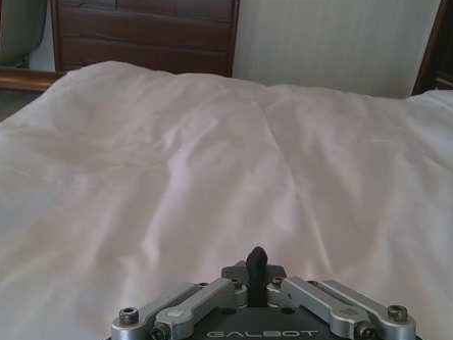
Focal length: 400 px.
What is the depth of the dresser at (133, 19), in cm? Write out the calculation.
Physical size ≈ 114.5 cm
Opposite edges: (51, 17), (236, 23)
Size in pixels = √((236 − 51)² + (23 − 17)²) = 185 px
Depth = focal length × physical size / size in pixels = 400 × 114.5 / 185 = 247.6 cm
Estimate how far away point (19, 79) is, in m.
1.180
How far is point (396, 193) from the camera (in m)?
0.618
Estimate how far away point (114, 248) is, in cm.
41.4
